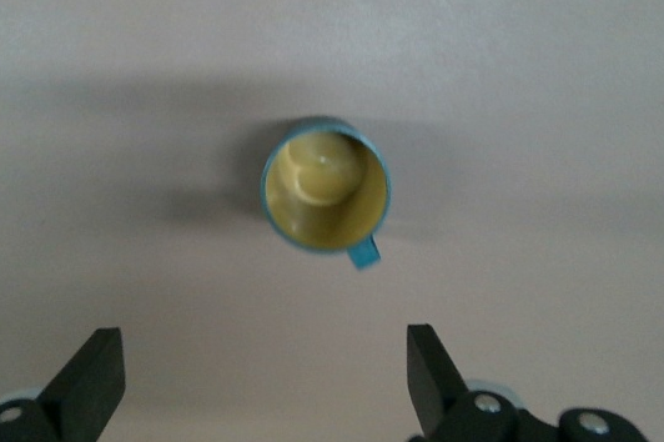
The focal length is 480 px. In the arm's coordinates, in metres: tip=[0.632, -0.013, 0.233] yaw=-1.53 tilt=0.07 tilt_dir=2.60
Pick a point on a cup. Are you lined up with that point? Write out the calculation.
Cup: pixel (325, 182)
Going straight down, the gripper lands at: (293, 180)
Error right in the image ≈ 0.026 m
Error up in the image ≈ -0.003 m
Image right, in the arm's axes = (cos(yaw), sin(yaw)) = (cos(-1.53), sin(-1.53)) = (0.041, -0.999)
Image up, in the arm's axes = (-sin(yaw), cos(yaw)) = (0.999, 0.041)
Move = error right * image right + error up * image up = 0.026 * (0.041, -0.999) + (-0.003) * (0.999, 0.041) = (-0.002, -0.026) m
Target = tip + move = (0.632, -0.013) + (-0.002, -0.026) = (0.630, -0.039) m
Distance to move = sqrt((-0.002)^2 + (-0.026)^2) = 0.026 m
Lined up (within 0.02 m)? 0.026 >= 0.02, so no
